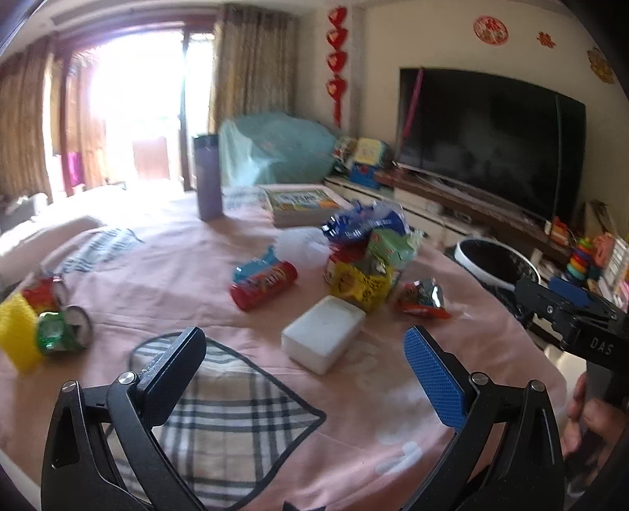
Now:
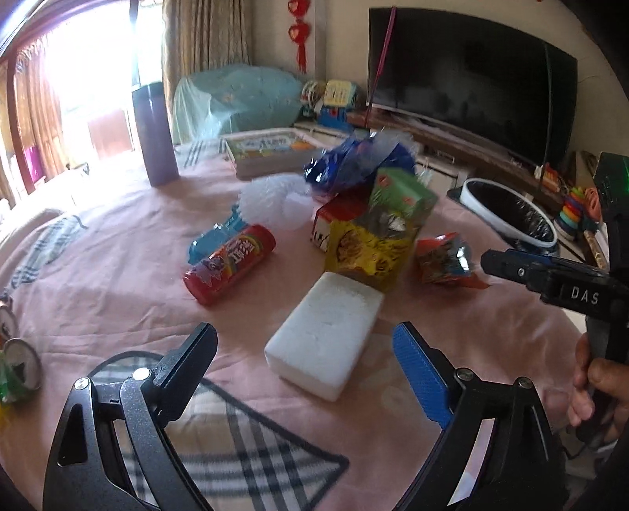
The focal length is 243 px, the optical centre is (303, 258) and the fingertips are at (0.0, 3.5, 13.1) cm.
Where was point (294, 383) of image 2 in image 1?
[298, 361]
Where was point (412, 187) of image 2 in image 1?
[395, 242]
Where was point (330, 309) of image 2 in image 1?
[328, 316]
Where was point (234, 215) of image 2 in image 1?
[269, 253]
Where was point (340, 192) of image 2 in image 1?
[346, 244]
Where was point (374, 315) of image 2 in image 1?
[356, 324]
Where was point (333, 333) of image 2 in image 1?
[327, 329]
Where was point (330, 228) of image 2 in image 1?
[335, 267]
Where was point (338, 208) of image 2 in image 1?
[343, 254]
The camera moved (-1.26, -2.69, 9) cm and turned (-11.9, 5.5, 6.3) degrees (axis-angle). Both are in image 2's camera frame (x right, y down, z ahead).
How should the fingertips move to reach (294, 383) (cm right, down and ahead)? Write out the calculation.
Match in image 1: (298, 361)
Lens distortion: small
With the camera's turn undone = (298, 361) rotated by (11.9, -5.5, -6.3) degrees = (284, 307)
Disparity in y = 307 - 383 = -76 px
Pixels from centre = 307 - 258 = 49 px
Depth = (focal length * move down - pixels from centre * move ahead) / disparity = (243 * (-2.69) - 49 * 9) / (-76) = (-653.67 - 441) / (-76) = -1094.67 / (-76) = 14.4 cm
Right of the camera ≈ -0.6 cm
Down from the camera ≈ 8.1 cm
From the fingertips = (right, down, depth) - fingertips = (-0.6, 8.1, 14.4) - (0.0, 3.5, 13.1) = (-0.6, 4.6, 1.3) cm
Is that point where the fingertips would close? no
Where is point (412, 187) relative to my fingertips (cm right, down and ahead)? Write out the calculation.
Match in image 1: (395, 242)
Lens distortion: too large to triangulate
Depth by eye ≈ 17.2 cm
Right of the camera ≈ 8.7 cm
Down from the camera ≈ -5.6 cm
From the fingertips = (right, down, depth) - fingertips = (8.7, -5.6, 17.2) - (0.0, 3.5, 13.1) = (8.7, -9.1, 4.1) cm
Is that point where the fingertips would close? no
